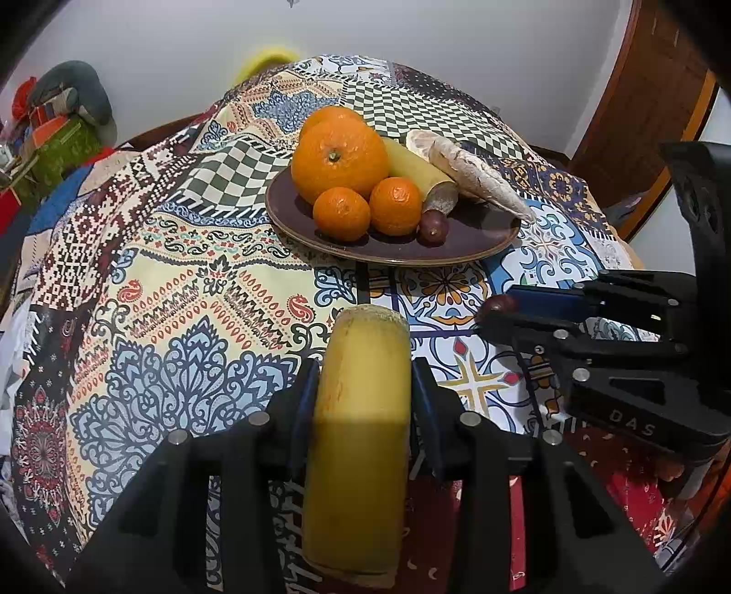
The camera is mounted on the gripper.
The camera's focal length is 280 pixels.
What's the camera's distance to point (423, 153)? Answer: It's about 22.7 cm away.
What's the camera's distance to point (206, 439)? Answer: It's about 6.7 cm away.
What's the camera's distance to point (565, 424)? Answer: It's about 11.2 cm away.
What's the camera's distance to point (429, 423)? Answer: It's about 8.1 cm away.
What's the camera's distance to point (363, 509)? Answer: It's about 6.9 cm away.
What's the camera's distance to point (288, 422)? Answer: It's about 7.8 cm away.
